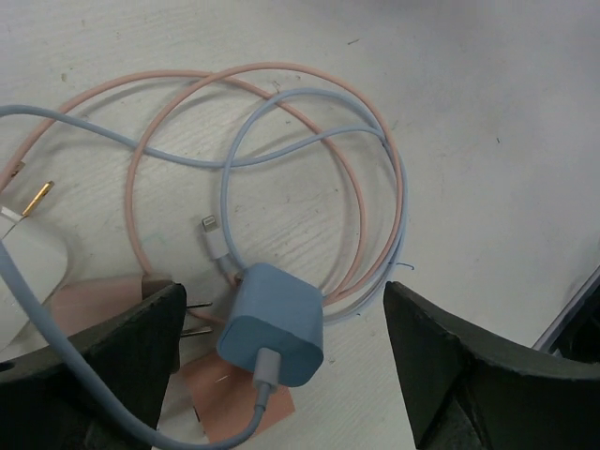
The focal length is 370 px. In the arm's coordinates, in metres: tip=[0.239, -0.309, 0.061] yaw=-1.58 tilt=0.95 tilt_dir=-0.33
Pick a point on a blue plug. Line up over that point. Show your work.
Blue plug: pixel (274, 330)
Spot straight below the gripper: (275, 285)
Offset right in the image: about -0.007 m
Offset up in the image: about -0.015 m
Image right, in the arm's axes = (cos(yaw), sin(yaw)) = (cos(-1.58), sin(-1.58)) = (-0.009, -1.000)
Image up, in the arm's axes = (-sin(yaw), cos(yaw)) = (1.000, -0.009)
Move = offset right * image right + offset up * image up = -0.007 * (-0.009, -1.000) + (-0.015) * (1.000, -0.009) = (-0.015, 0.007) m
Target = tip + move = (0.239, -0.309) + (-0.015, 0.007) = (0.224, -0.302) m
Distance to move = sqrt((-0.015)^2 + 0.007^2) = 0.017 m
Lined up before the move (within 0.02 m)? 0.017 < 0.02, so yes
